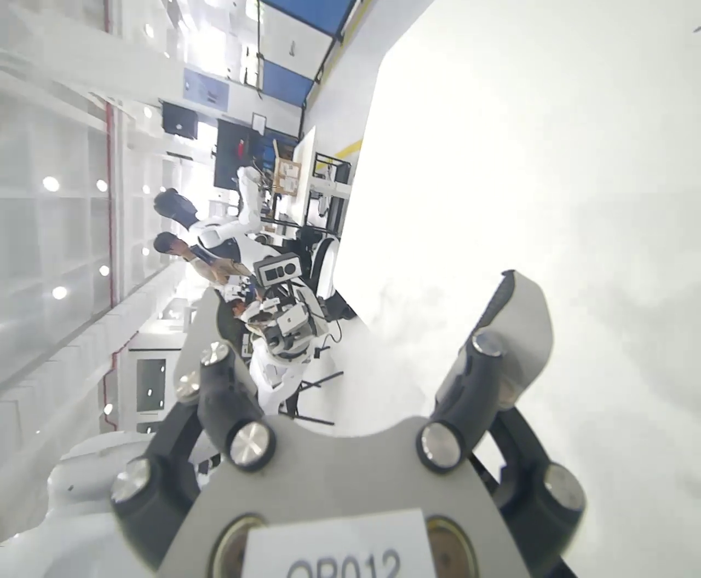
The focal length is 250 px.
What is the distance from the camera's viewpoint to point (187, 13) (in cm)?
336.5

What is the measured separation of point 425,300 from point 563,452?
0.210 meters

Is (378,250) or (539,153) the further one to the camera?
(378,250)

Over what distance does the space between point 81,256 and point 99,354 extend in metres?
1.416

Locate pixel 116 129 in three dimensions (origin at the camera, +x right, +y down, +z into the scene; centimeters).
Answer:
(-361.2, -205.6, 351.9)

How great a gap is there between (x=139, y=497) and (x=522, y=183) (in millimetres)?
313

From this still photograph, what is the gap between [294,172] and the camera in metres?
1.730

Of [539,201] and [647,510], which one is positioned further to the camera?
[539,201]

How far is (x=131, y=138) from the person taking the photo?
382.7cm

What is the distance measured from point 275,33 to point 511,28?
4214mm

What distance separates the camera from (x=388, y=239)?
478 millimetres

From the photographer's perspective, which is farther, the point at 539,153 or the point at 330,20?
the point at 330,20

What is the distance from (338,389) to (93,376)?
11.915 feet

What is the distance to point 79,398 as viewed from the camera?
317.6 centimetres

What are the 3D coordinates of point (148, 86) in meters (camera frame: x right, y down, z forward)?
(-2.428, -2.066, 2.719)

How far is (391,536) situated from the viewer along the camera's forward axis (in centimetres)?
4.8

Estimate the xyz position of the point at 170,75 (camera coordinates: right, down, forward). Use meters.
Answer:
(-2.235, -2.235, 2.779)

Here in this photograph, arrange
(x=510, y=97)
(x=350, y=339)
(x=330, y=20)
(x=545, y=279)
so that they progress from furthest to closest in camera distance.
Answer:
(x=330, y=20) > (x=350, y=339) > (x=510, y=97) > (x=545, y=279)

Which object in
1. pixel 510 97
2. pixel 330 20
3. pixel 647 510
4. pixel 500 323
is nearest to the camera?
pixel 500 323

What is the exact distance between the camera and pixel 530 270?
226 mm

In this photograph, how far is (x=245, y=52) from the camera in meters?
3.682

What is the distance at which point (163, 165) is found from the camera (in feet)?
13.406

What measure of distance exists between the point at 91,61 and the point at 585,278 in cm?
441.9
